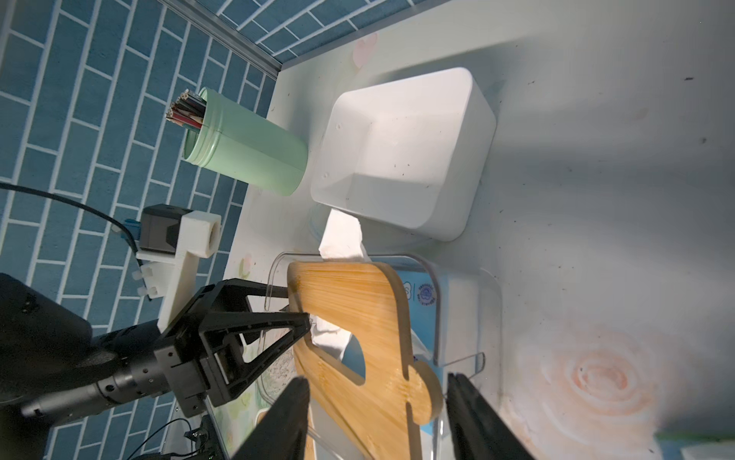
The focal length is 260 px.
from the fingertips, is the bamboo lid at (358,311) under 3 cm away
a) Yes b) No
b) No

